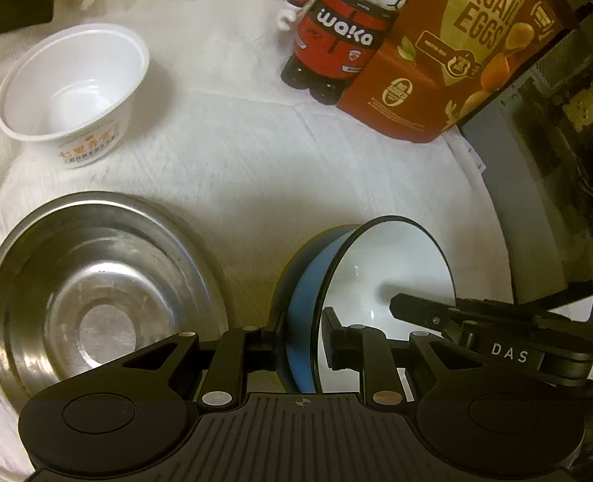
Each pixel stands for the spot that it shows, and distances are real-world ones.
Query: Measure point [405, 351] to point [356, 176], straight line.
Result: Around 265 mm, point to point.
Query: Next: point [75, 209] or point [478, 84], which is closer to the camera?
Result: Point [75, 209] is closest.
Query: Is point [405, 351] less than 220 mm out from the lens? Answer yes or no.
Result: yes
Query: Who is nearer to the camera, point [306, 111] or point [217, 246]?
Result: It looks like point [217, 246] is nearer.
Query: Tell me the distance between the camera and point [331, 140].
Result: Estimated at 333 mm.
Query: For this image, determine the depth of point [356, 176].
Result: Close to 326 mm.
